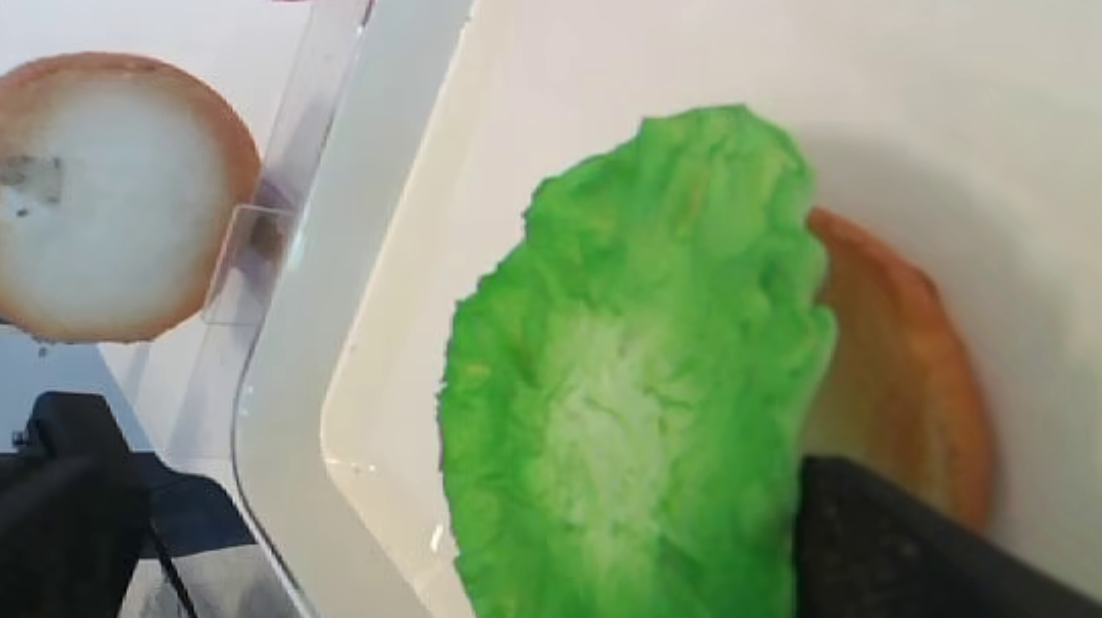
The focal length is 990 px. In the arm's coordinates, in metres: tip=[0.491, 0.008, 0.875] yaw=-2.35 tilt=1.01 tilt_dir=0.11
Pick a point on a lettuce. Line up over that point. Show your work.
Lettuce: pixel (633, 451)
Where the gripper would land: (564, 520)
Error right in the picture ≈ 0.011 m
Error up in the picture ≈ 0.009 m
Picture right, in the arm's axes = (cos(yaw), sin(yaw)) = (cos(-2.35), sin(-2.35)) = (-0.703, -0.711)
Picture up, in the arm's axes = (-sin(yaw), cos(yaw)) = (0.711, -0.703)
Move = error right × picture right + error up × picture up = 0.011 × (-0.703, -0.711) + 0.009 × (0.711, -0.703) = (-0.001, -0.014) m
Target = tip + move = (0.491, 0.008) + (-0.001, -0.014) = (0.490, -0.006) m
Distance to move = √((-0.001)² + (-0.014)²) = 0.014 m
Lined up already (within 0.02 m)? 0.014 < 0.02, so yes
